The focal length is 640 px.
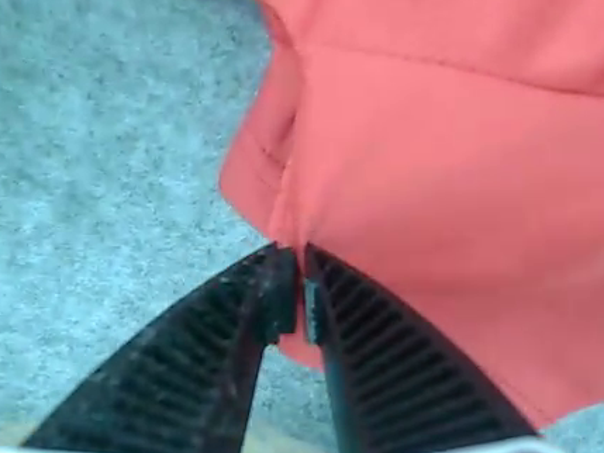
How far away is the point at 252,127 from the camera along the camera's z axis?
5.74 inches

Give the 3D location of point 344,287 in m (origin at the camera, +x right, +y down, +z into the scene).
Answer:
(0.008, 0.011, 0.120)

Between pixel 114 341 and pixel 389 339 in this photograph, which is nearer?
pixel 389 339

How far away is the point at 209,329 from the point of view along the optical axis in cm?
10.8

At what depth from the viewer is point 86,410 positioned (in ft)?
0.297

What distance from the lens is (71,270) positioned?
171 millimetres

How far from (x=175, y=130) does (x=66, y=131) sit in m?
0.026

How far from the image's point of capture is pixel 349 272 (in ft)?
0.407

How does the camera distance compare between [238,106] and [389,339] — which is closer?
[389,339]

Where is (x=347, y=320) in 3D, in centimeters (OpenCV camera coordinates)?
(0.8, 1.6, 11.1)

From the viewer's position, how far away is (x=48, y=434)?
0.283 feet

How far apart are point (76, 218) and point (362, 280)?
8.1 centimetres

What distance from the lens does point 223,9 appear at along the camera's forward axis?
13.8 cm

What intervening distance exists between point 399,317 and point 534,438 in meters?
0.031

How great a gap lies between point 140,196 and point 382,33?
0.235 feet

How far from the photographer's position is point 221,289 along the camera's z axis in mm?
118

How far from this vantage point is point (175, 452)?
0.084 meters

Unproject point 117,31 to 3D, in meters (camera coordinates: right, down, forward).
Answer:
(-0.041, -0.043, 0.142)

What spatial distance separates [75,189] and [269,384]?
0.076 meters

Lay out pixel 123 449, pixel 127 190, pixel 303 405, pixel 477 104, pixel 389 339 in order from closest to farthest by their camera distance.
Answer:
1. pixel 123 449
2. pixel 389 339
3. pixel 477 104
4. pixel 127 190
5. pixel 303 405

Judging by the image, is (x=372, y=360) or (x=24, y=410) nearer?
(x=372, y=360)

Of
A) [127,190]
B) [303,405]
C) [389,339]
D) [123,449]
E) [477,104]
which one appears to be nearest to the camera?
[123,449]
